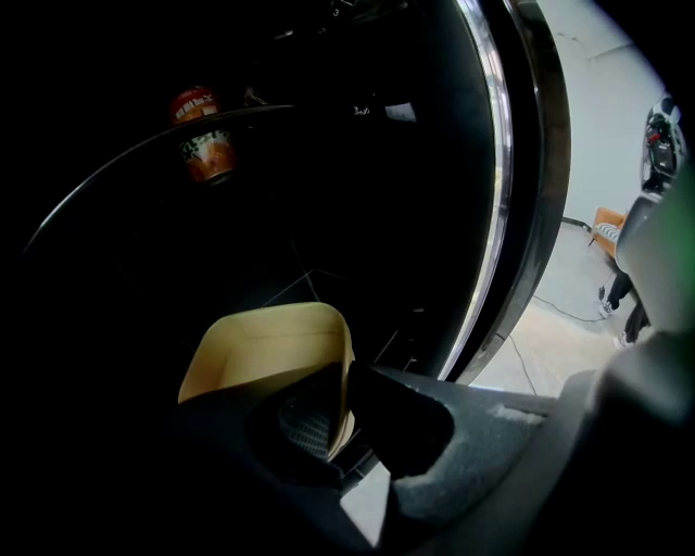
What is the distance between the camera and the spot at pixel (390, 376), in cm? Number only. 7.8
